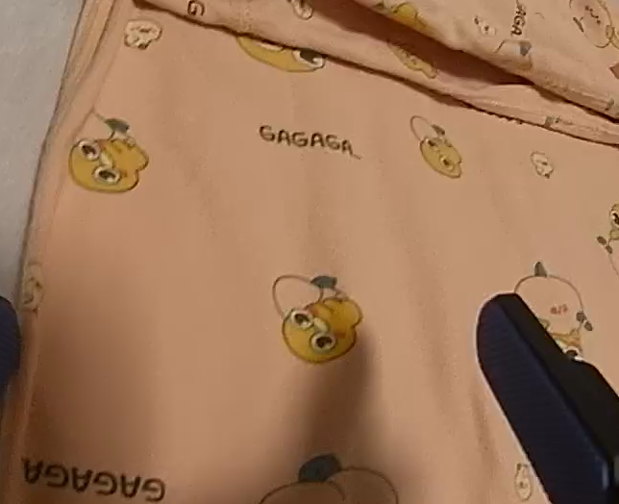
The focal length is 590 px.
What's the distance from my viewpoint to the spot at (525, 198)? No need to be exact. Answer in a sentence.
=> The distance from the camera to the spot at (525, 198) comes out to 0.22 meters.
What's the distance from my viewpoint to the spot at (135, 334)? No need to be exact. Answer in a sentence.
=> The distance from the camera to the spot at (135, 334) comes out to 0.13 meters.
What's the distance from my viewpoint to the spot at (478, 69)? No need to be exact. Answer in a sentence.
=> The distance from the camera to the spot at (478, 69) comes out to 0.23 meters.
